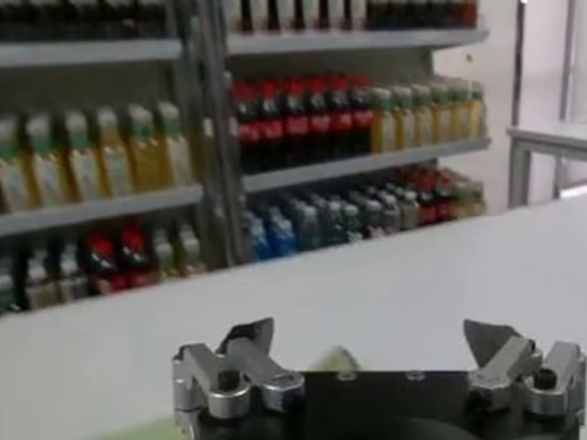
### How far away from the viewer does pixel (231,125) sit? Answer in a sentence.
Pixel (231,125) sits about 3.8 ft away.

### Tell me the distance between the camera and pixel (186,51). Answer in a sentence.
It's about 3.8 ft away.

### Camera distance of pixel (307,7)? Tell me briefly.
Around 4.2 ft.

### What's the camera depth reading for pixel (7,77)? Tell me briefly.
Depth: 4.3 ft.

